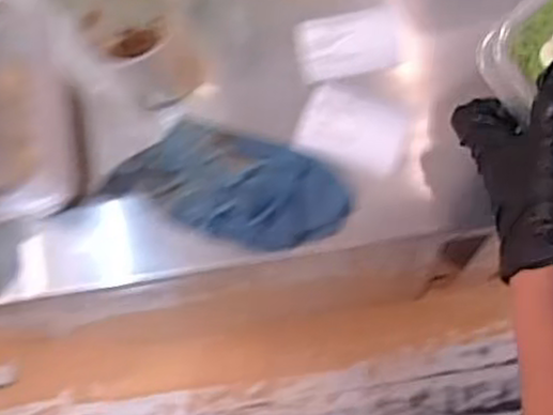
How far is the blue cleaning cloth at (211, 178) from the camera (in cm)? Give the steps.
Edge pixels: (129, 158), (343, 228)
Real size ≈ 17.1 cm
Size in the image = √((343 − 129)² + (228 − 158)²) = 225 px
Focal length ≈ 780 px
Distance from the camera = focal length × real size / size in the image = 780 × 17.1 / 225 = 59.3 cm
